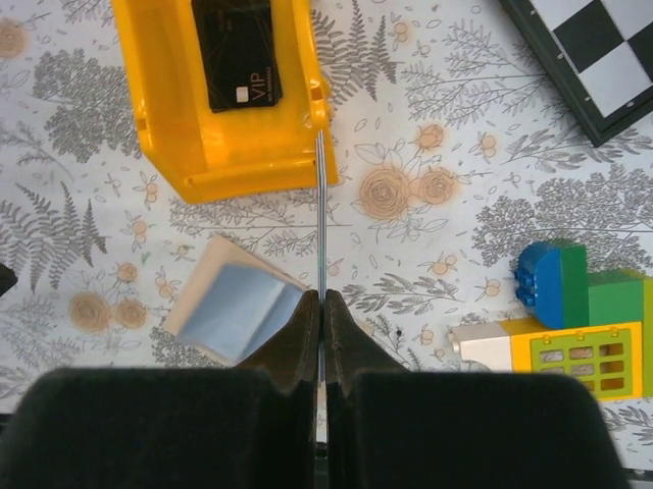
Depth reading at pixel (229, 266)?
34.5 cm
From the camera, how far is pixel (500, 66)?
29.9 cm
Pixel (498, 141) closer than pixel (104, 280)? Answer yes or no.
yes
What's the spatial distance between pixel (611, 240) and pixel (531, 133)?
10.9 cm
